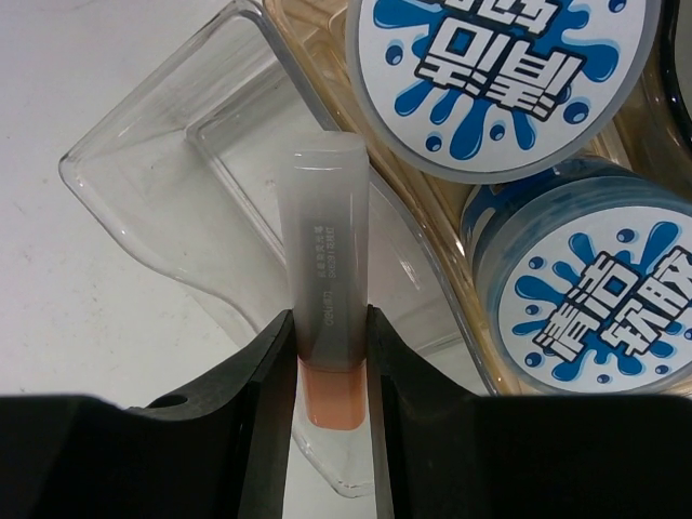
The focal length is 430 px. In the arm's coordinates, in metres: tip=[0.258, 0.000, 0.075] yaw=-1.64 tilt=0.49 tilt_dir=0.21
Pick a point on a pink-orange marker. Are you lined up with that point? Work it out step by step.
Pink-orange marker: at (325, 184)
Spot straight below the gripper: (333, 317)
Offset right in the image ≈ 0.005 m
Offset up in the image ≈ 0.053 m
Image right, in the arm's axes = (cos(yaw), sin(yaw)) = (cos(-1.64), sin(-1.64)) = (-0.069, -0.998)
Image up, in the arm's axes = (-sin(yaw), cos(yaw)) = (0.998, -0.069)
Move = offset right × image right + offset up × image up = 0.005 × (-0.069, -0.998) + 0.053 × (0.998, -0.069) = (0.053, -0.009) m
Goal = tip + move = (0.258, 0.000) + (0.053, -0.009) = (0.311, -0.009) m
Distance to move = √(0.053² + (-0.009)²) = 0.054 m
Lined up (within 0.02 m)? 0.054 ≥ 0.02, so no
